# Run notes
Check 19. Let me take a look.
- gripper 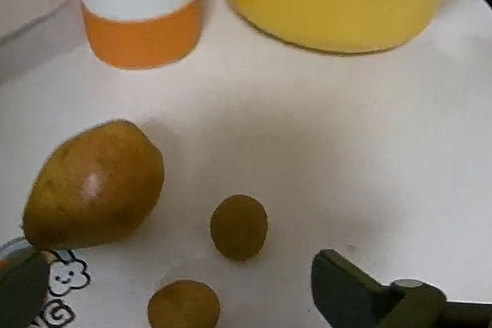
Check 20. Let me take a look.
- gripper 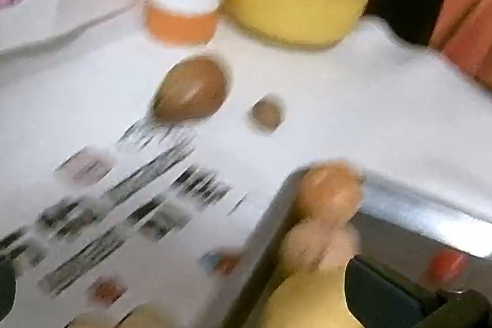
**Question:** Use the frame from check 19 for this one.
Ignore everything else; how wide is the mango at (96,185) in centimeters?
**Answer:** approximately 6.4 cm

